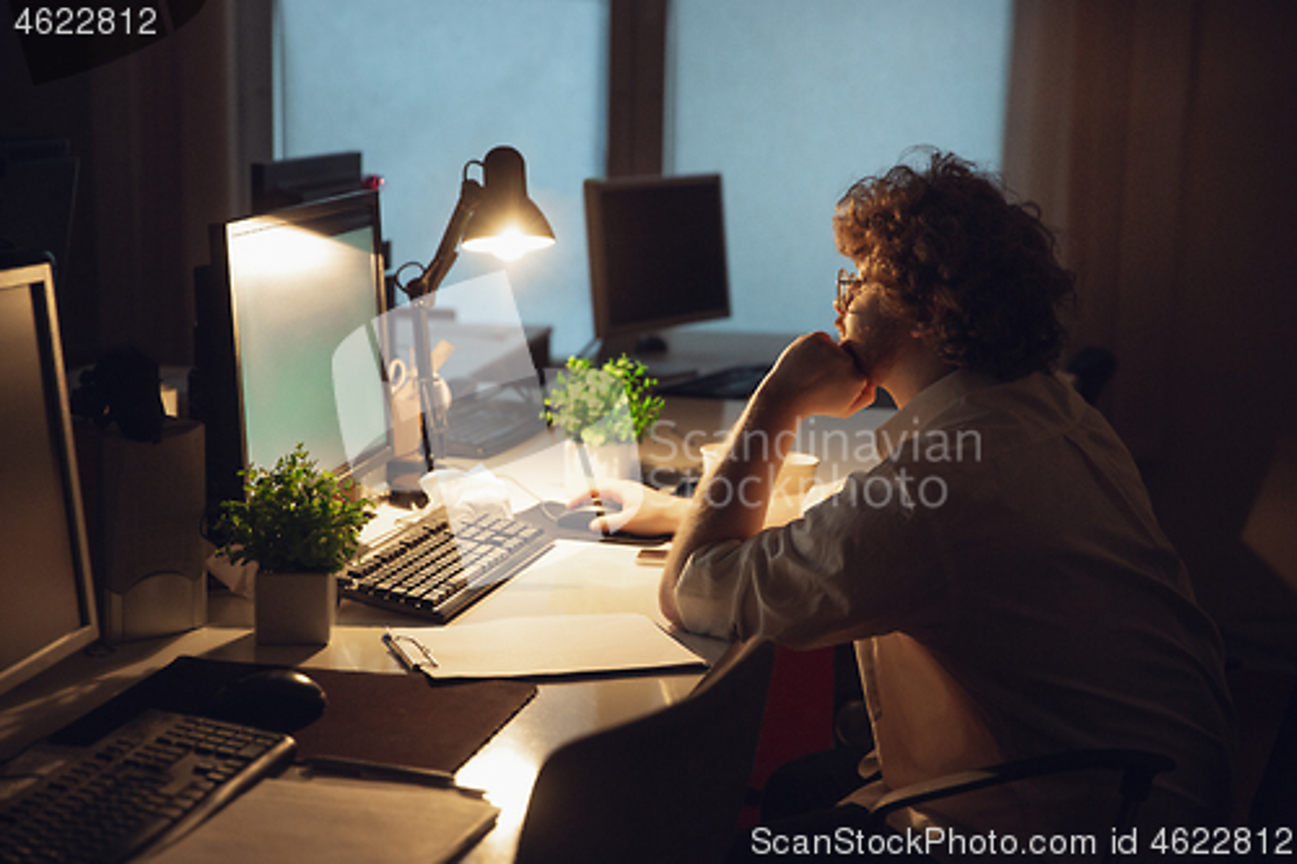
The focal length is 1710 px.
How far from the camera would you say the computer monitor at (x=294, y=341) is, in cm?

Approximately 190.9 centimeters

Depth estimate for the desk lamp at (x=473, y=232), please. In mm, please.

Approximately 2190 millimeters

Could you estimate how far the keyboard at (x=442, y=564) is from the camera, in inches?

Approximately 76.4 inches

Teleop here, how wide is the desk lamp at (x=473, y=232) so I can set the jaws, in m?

Approximately 0.186 meters

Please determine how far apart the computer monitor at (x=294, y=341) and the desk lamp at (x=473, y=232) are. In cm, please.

Approximately 36.3 centimeters

